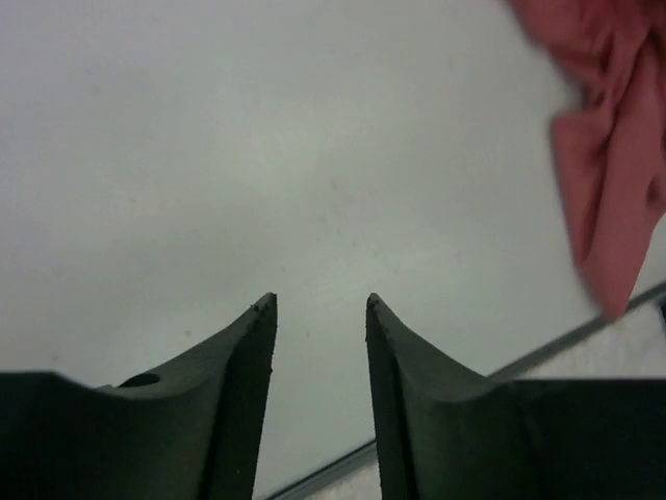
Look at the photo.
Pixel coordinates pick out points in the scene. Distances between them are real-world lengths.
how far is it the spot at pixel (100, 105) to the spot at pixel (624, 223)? Approximately 43.4 cm.
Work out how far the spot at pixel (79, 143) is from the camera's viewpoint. 27.3 cm, roughly.
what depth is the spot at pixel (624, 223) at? Roughly 36.0 cm.
